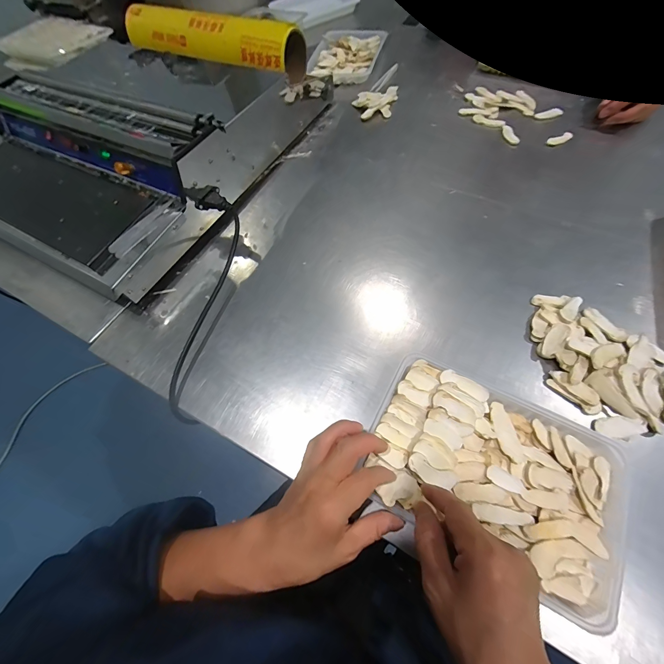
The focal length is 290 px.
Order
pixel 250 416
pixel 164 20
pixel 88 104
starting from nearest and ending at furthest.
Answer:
1. pixel 250 416
2. pixel 88 104
3. pixel 164 20

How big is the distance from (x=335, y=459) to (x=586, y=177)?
0.607 meters

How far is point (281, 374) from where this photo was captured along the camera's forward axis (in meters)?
0.363

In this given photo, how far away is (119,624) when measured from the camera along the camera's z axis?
18.5 cm

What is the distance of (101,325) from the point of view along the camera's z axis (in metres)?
0.409

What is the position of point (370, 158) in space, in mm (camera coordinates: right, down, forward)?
(72, -325, 539)

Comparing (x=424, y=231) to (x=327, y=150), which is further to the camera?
(x=327, y=150)

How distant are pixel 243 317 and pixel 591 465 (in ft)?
1.384

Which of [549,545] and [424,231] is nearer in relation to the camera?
[549,545]

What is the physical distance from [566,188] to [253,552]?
0.668m

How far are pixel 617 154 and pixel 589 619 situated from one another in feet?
2.184

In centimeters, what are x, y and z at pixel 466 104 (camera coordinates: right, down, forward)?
(27.4, -46.2, 58.6)

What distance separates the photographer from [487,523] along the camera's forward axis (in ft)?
0.872

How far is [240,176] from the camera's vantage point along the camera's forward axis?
1.590 ft

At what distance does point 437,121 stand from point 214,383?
0.629 m

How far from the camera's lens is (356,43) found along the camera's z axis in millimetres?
694

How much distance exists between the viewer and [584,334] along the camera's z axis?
0.351 m

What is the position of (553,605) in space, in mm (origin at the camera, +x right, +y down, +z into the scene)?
(184, 227, 240)

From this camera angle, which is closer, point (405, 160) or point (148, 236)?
point (148, 236)

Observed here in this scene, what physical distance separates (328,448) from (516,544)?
192 millimetres

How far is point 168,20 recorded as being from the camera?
23.11 inches

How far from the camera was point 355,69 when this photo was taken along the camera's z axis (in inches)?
26.14

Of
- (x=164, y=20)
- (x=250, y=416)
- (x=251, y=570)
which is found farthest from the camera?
(x=164, y=20)
